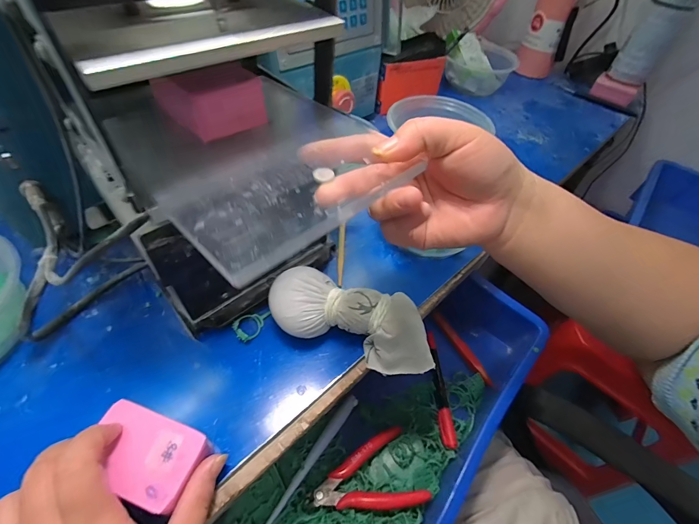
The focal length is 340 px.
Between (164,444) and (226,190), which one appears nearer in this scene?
(226,190)

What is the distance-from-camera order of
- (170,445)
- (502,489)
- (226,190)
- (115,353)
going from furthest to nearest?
(502,489) → (115,353) → (170,445) → (226,190)

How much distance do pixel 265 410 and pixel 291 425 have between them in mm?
23

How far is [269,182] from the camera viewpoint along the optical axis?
185 mm

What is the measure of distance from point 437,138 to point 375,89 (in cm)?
36.4

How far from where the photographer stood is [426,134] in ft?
0.62

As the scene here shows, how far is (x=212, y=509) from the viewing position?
223 mm

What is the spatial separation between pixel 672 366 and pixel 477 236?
18.7 cm

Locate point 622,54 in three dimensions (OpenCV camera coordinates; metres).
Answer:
(0.483, -0.368, 0.598)

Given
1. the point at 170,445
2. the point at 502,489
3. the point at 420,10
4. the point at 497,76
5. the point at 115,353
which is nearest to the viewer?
the point at 170,445

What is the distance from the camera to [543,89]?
64.7 cm

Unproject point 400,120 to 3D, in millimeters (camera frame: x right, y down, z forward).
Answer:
(66, -185, 441)

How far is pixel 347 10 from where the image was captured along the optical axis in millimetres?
396

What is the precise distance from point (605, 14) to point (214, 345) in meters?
0.88

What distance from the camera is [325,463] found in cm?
35.9

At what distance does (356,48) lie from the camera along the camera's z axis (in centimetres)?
43.5

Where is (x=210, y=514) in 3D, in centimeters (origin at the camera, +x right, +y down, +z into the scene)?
(-9.1, 16.5, 22.1)

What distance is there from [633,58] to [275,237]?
0.77 m

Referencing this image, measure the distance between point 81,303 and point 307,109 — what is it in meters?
0.26

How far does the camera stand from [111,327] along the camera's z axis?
0.30 m

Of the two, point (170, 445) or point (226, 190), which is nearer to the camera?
point (226, 190)

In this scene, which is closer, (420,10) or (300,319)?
(300,319)

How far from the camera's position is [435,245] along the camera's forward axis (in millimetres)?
224
